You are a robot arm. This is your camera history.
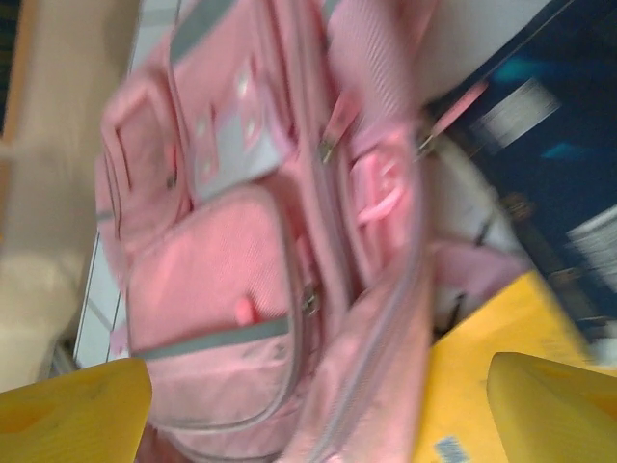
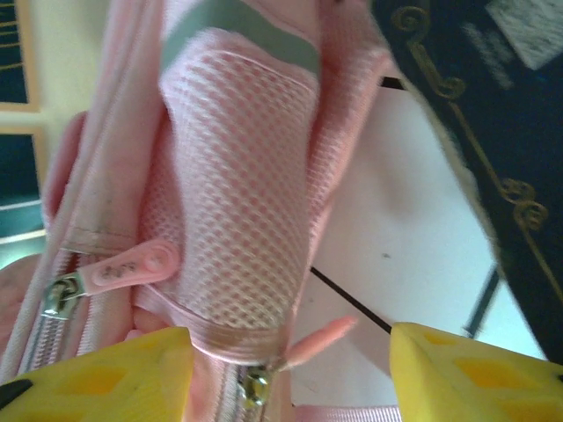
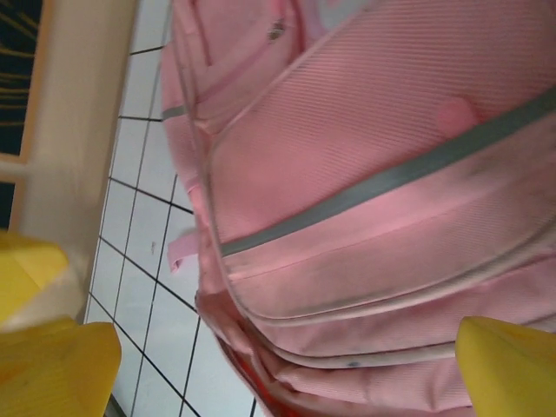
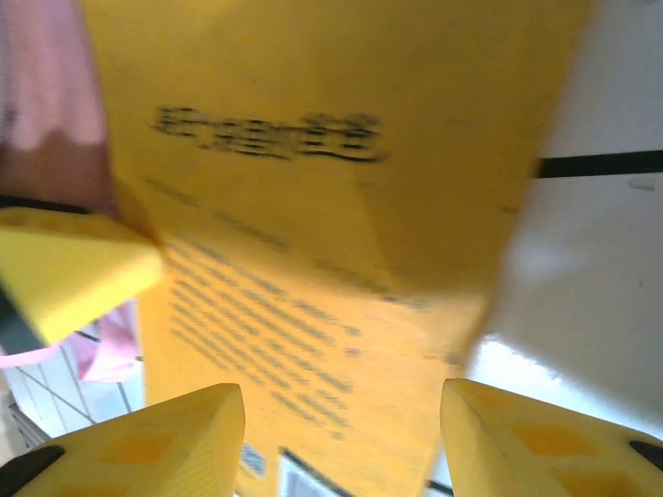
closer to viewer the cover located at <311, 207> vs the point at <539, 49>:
The point at <539, 49>.
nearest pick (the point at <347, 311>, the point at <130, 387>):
The point at <347, 311>.
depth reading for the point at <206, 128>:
0.120 metres.
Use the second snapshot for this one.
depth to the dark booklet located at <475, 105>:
0.091 metres.
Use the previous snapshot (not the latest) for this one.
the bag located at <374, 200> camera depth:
0.158 metres.
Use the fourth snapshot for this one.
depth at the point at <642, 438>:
0.063 metres.
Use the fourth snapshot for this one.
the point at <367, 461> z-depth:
0.131 metres.
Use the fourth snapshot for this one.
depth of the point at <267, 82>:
0.102 metres.
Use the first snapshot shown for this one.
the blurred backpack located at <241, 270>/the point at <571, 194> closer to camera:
The point at <571, 194>.
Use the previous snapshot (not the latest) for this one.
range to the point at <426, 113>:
0.149 metres.
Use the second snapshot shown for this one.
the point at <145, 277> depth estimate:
0.102 metres.
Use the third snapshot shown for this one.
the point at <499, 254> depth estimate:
0.119 metres.
